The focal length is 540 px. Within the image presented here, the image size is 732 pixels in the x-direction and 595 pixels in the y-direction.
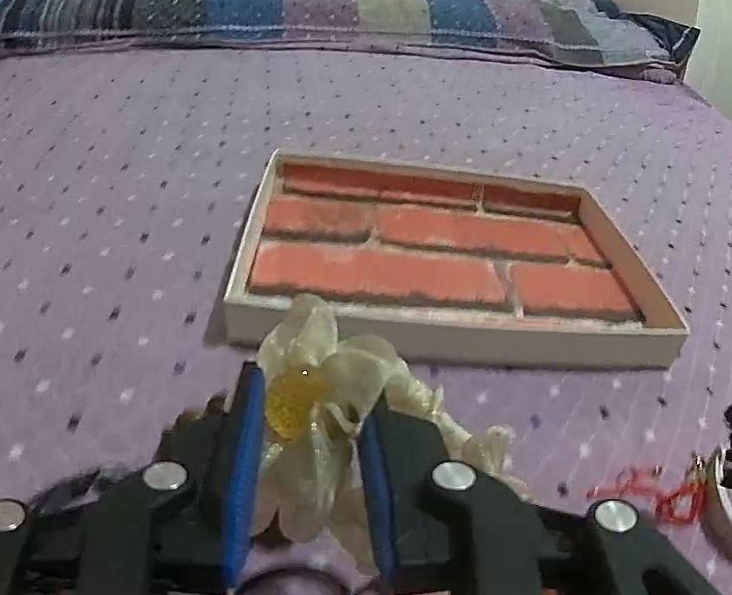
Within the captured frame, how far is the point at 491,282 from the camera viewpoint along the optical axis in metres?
0.427

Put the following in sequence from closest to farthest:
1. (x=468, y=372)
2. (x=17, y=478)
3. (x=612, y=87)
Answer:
(x=17, y=478)
(x=468, y=372)
(x=612, y=87)

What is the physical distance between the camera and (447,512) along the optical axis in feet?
0.242

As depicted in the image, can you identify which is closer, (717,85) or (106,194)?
(106,194)

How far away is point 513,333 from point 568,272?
0.506 feet

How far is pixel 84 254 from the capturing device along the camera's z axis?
390 millimetres

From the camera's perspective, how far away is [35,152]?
53.3 centimetres

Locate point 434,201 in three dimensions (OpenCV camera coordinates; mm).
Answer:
(69, -95, 528)

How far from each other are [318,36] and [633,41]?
2.922 ft

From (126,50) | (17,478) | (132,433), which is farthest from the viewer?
(126,50)

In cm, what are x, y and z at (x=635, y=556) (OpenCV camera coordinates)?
(3.6, 3.5, 5.9)

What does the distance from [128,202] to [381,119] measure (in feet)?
1.212

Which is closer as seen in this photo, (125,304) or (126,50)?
(125,304)

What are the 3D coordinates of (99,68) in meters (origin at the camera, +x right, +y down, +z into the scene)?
(-0.481, -0.411, 0.827)

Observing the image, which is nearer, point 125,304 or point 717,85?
point 125,304

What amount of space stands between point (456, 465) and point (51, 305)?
0.344 m

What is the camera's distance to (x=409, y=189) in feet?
1.731

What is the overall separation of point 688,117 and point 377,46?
0.722 metres

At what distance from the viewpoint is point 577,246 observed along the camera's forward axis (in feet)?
1.613

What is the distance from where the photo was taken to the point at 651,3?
132.5cm

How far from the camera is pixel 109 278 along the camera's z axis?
0.370m

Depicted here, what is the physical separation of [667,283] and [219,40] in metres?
0.932

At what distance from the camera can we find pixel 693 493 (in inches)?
10.49
